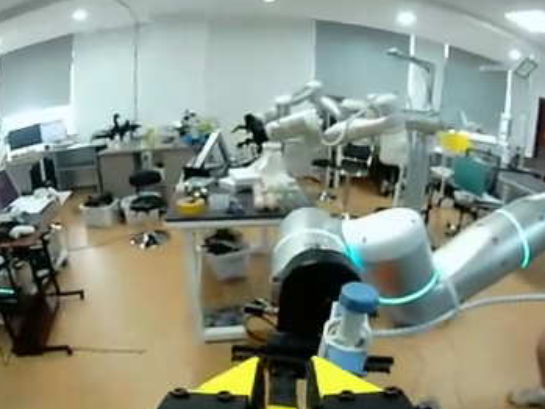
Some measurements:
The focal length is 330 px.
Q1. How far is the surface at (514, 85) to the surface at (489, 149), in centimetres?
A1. About 230.6 centimetres.

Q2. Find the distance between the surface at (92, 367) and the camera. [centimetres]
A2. Roughly 142.0 centimetres from the viewpoint.

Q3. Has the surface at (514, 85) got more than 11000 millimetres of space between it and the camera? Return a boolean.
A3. false

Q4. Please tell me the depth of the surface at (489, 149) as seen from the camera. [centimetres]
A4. Maybe 436.0 centimetres.

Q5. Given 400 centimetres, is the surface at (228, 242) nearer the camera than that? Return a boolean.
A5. true

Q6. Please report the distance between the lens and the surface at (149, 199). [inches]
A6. 115.1 inches or so.

